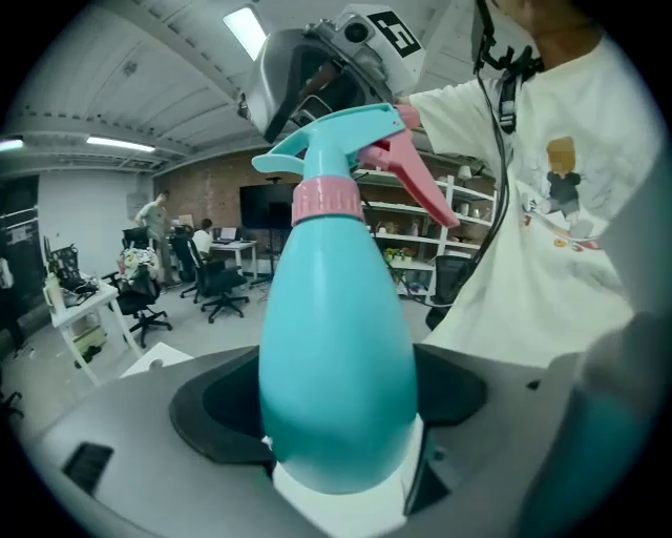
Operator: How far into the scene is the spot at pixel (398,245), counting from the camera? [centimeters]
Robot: I'd estimate 276.2 centimeters.
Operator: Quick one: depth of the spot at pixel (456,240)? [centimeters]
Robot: I'd say 239.6 centimeters.
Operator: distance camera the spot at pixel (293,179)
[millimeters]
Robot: 2689 millimeters or so.
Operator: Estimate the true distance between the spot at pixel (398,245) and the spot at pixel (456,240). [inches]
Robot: Approximately 41.9 inches.
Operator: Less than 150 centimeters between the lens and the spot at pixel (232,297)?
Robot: nope
